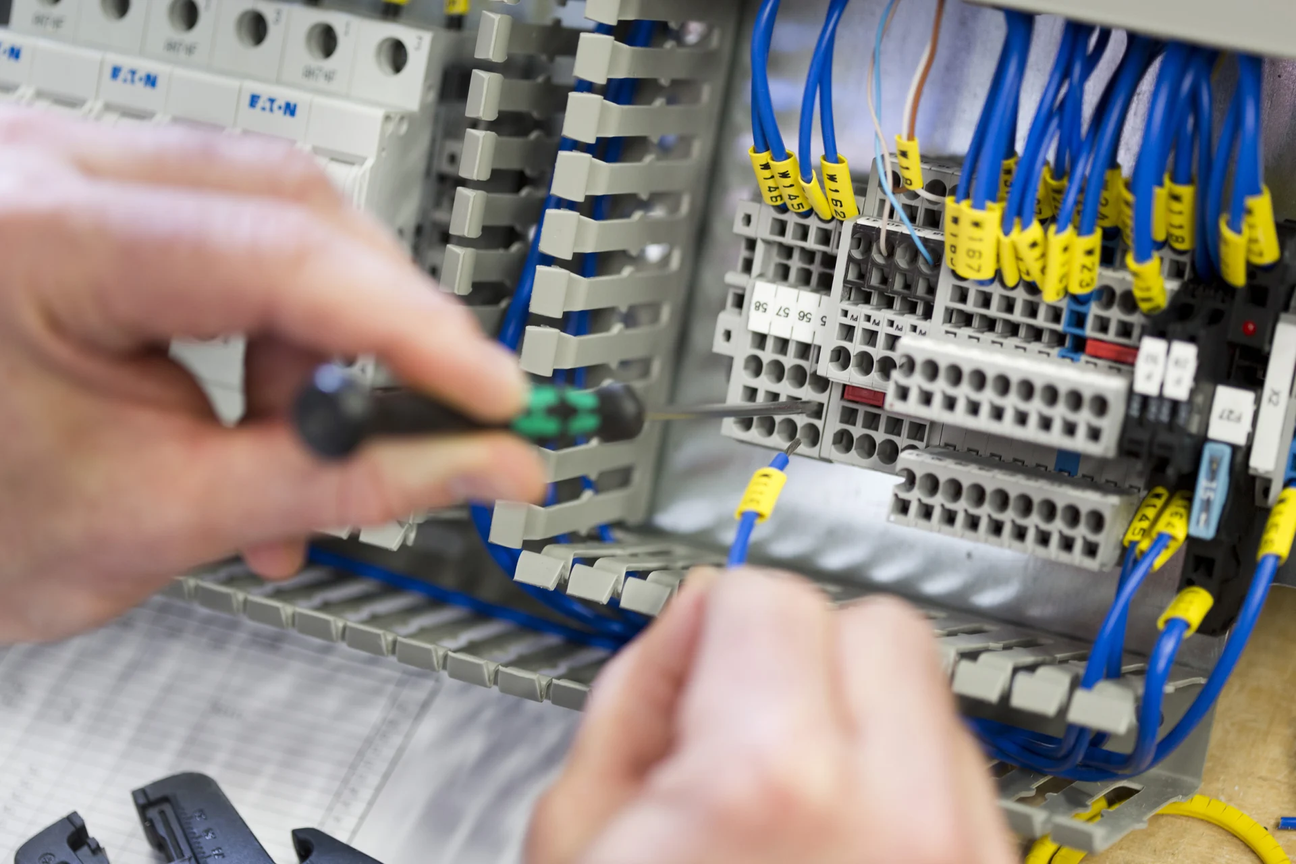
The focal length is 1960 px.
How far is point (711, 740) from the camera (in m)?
0.394
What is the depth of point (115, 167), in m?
0.458
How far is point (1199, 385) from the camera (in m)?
0.556
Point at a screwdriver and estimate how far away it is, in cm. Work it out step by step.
Position in the image: (542, 418)
Endpoints: (293, 415), (814, 403)
Span in the image = sqrt((814 - 293)**2 + (415 - 403)**2) = 521 px
Physical span ~ 11.5 cm
Distance = focal length * physical span / span in the image = 1960 * 11.5 / 521 = 43.3 cm
